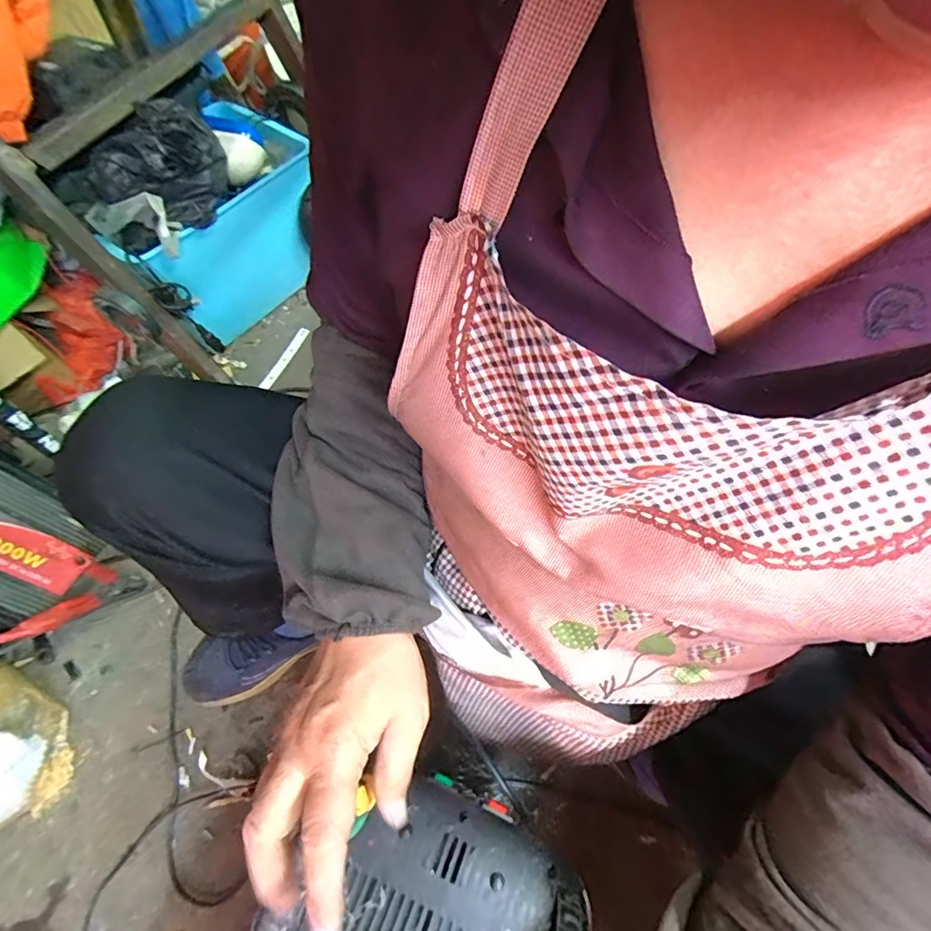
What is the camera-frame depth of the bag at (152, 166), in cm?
75.3
